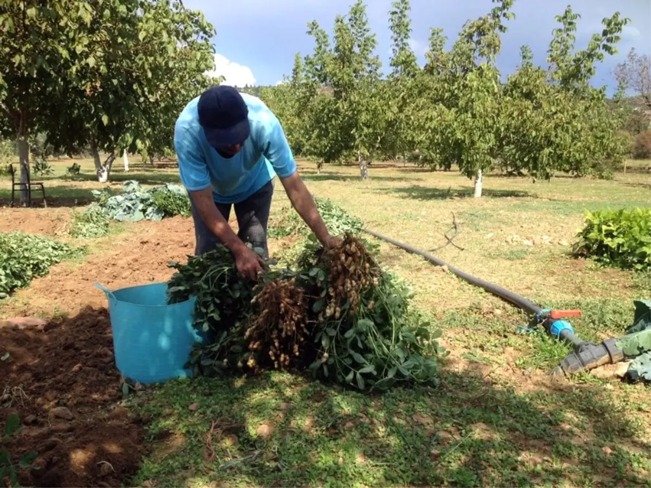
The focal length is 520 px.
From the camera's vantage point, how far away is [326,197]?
606 inches

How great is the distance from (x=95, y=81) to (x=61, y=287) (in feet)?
21.7

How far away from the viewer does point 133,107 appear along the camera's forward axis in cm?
1129

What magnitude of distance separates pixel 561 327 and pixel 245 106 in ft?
8.85

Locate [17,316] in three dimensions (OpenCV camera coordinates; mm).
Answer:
(-2730, 642, 4617)

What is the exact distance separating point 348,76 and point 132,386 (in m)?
21.7

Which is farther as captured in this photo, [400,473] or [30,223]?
[30,223]

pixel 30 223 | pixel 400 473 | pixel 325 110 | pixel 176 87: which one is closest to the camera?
pixel 400 473

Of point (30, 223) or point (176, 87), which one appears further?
point (176, 87)

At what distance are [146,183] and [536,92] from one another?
571 inches

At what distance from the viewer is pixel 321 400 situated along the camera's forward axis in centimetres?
278

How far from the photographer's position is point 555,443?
2.51 m

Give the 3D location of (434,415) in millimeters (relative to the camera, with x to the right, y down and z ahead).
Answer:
(564, 888, 2701)

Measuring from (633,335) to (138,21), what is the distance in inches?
426

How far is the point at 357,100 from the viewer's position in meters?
22.4

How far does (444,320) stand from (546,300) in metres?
1.24

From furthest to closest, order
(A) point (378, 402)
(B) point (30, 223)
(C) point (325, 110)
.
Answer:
(C) point (325, 110) > (B) point (30, 223) > (A) point (378, 402)

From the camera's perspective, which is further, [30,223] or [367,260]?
[30,223]

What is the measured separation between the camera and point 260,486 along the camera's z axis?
216 cm

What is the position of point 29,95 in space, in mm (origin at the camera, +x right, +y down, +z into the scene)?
(-6312, -3170, 11086)

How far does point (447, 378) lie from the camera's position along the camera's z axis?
3.17 meters

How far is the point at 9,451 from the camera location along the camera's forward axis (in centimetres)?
232

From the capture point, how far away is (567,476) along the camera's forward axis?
2275 millimetres
